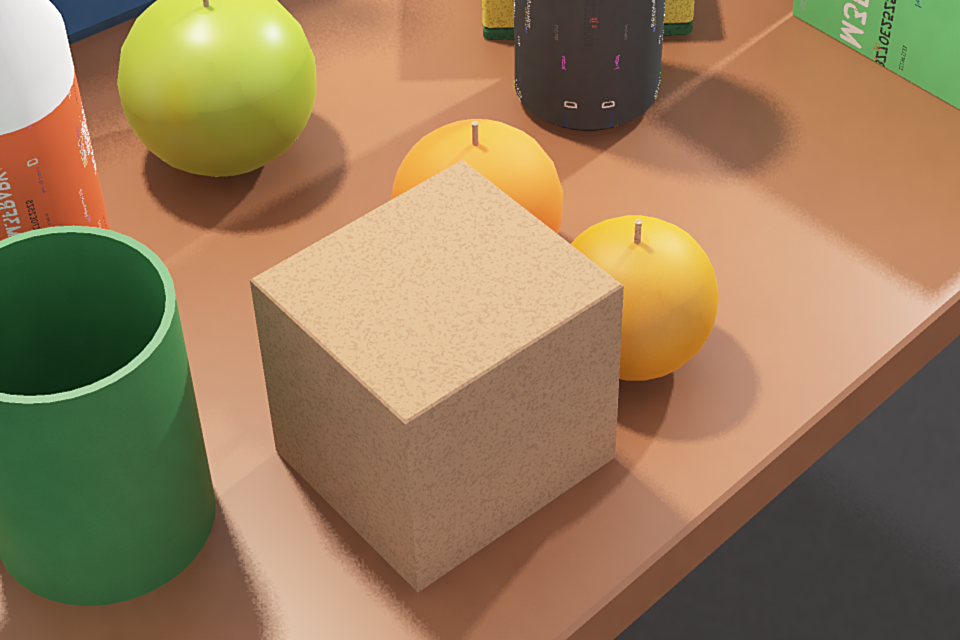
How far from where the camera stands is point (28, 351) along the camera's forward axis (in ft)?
2.116

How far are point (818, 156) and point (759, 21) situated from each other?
0.314 feet

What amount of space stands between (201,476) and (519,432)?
0.111 m

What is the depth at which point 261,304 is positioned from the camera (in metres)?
0.622

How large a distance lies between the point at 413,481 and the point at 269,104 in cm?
21.3

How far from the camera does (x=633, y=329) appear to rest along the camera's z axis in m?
0.666

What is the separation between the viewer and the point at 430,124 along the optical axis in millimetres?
811

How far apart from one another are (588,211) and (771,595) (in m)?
0.969

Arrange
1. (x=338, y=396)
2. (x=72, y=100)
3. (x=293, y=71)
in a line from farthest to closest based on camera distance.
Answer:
(x=293, y=71) > (x=72, y=100) > (x=338, y=396)

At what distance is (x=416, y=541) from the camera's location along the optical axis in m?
0.618

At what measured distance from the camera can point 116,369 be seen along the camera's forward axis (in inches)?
26.05

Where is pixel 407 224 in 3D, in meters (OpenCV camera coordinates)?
(-0.025, -0.033, 0.635)

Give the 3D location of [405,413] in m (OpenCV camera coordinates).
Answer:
(-0.023, 0.029, 0.576)

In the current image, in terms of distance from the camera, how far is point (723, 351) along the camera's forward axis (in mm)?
714

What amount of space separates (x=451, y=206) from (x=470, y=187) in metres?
0.012

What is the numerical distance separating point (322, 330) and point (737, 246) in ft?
0.721

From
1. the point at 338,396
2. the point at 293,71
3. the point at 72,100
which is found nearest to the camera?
the point at 338,396

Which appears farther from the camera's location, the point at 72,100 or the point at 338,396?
the point at 72,100

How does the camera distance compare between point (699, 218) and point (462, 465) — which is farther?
point (699, 218)

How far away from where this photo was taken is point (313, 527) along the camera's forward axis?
0.659 metres

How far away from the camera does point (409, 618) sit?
631mm

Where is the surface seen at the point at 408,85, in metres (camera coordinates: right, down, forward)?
(-0.032, -0.104, 0.830)
